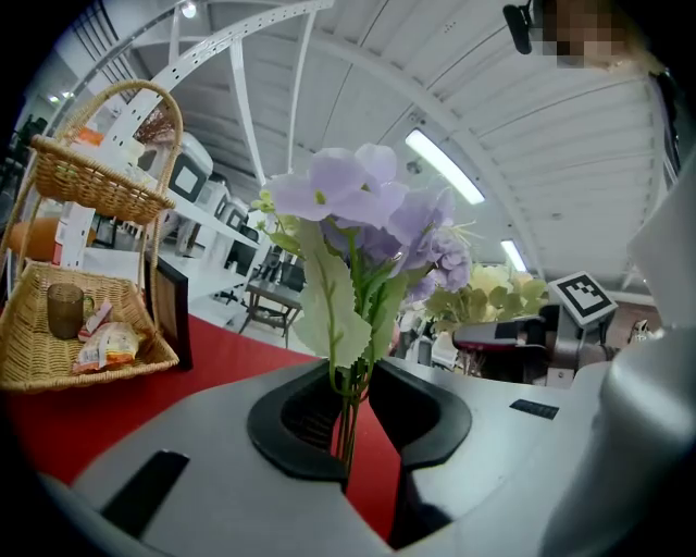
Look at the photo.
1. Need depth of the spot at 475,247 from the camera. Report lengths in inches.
It's roughly 128.8in from the lens.
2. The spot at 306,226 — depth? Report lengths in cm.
8.6cm.
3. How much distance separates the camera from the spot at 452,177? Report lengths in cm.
About 151.6cm.
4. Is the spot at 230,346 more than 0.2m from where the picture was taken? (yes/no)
Yes
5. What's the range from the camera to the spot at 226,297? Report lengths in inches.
The depth is 84.7in.
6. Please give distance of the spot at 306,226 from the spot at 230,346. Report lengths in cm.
Around 36.2cm.
